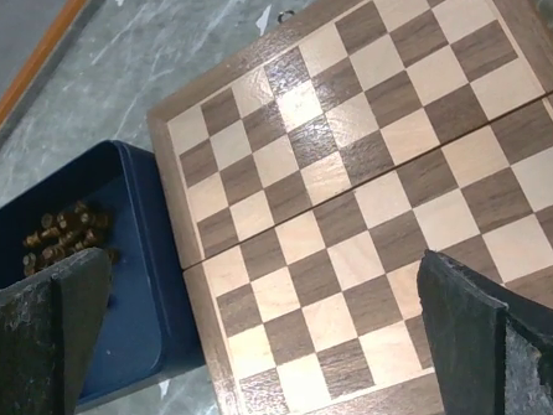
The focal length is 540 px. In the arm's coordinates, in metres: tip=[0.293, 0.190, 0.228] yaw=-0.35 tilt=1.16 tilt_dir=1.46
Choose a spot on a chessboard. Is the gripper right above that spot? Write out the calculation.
Chessboard: pixel (392, 136)
Spot straight below the gripper: (431, 295)
Error right in the image ≈ -0.018 m
Error up in the image ≈ 0.101 m
Image right, in the arm's axes = (cos(yaw), sin(yaw)) = (cos(-0.35), sin(-0.35)) = (0.939, -0.343)
Image up, in the arm's axes = (-sin(yaw), cos(yaw)) = (0.343, 0.939)
Move = error right × image right + error up × image up = -0.018 × (0.939, -0.343) + 0.101 × (0.343, 0.939) = (0.018, 0.101) m
Goal = tip + move = (0.293, 0.190) + (0.018, 0.101) = (0.311, 0.291) m
Length of the move = √(0.018² + 0.101²) = 0.103 m
Lined up (within 0.02 m)? 0.103 ≥ 0.02, so no
